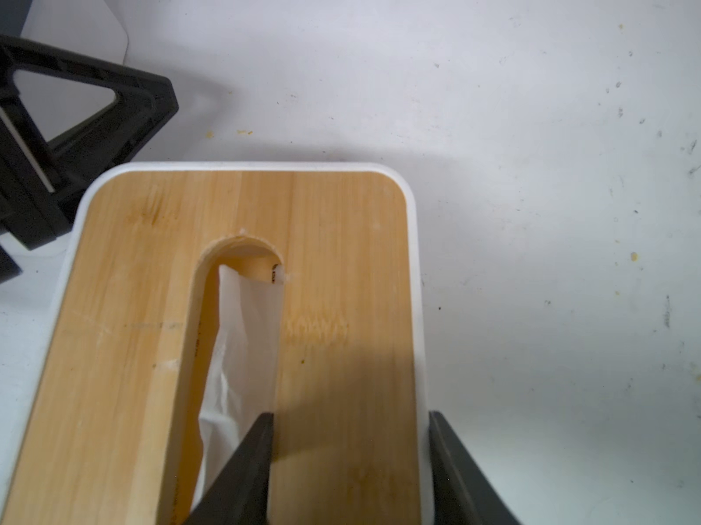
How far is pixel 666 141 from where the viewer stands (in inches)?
9.30

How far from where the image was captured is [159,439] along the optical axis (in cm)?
8.5

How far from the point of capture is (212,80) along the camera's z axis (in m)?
0.22

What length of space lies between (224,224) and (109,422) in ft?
0.22

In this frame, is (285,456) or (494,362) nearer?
(285,456)

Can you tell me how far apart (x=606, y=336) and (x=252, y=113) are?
11.37 inches

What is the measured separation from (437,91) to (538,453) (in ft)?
0.80

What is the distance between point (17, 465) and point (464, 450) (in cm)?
12.7

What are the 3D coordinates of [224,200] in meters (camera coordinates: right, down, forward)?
(-0.048, -0.022, 0.111)

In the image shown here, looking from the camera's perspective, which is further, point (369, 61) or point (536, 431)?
point (369, 61)

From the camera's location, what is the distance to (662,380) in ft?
0.65

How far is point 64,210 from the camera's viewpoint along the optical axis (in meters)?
0.12

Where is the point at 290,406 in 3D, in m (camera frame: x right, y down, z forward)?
(-0.017, 0.038, 0.084)

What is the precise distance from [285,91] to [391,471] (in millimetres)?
235

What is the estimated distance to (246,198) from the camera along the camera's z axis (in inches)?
4.37

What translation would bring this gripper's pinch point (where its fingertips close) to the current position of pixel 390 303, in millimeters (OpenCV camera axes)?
(14, -37, 1)

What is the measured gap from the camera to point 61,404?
0.09 m

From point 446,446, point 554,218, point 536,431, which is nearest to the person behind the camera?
point 446,446

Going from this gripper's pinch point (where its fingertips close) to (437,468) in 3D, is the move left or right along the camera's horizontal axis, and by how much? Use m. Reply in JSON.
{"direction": "right", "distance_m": 0.025}

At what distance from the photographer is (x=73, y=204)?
12.4 cm

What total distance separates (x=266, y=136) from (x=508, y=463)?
25.7cm

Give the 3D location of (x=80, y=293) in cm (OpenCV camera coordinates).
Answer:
(-9.3, 1.0, 10.0)

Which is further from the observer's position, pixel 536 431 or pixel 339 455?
pixel 536 431

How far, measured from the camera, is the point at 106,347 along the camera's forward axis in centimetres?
9.6

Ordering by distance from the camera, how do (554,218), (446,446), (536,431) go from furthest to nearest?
(554,218)
(536,431)
(446,446)

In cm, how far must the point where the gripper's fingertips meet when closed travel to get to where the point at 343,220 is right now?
6.6

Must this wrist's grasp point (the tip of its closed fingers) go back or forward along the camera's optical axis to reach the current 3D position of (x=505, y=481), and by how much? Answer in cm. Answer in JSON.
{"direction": "forward", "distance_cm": 8.2}
